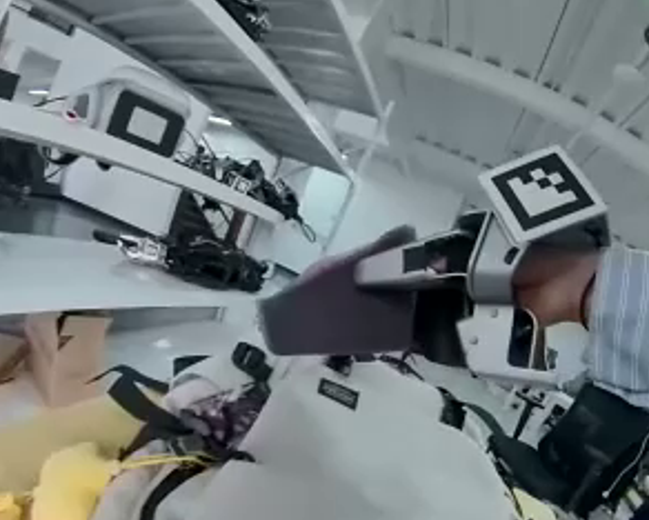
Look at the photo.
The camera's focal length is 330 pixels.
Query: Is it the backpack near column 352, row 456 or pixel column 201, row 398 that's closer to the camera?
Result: the backpack near column 352, row 456
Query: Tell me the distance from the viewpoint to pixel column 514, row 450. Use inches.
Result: 59.1 inches
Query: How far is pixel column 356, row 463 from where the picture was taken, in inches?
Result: 9.5 inches
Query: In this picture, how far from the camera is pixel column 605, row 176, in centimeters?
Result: 296.1 centimeters
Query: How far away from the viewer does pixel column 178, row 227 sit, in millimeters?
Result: 4229 millimeters
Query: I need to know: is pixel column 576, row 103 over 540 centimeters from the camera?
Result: no
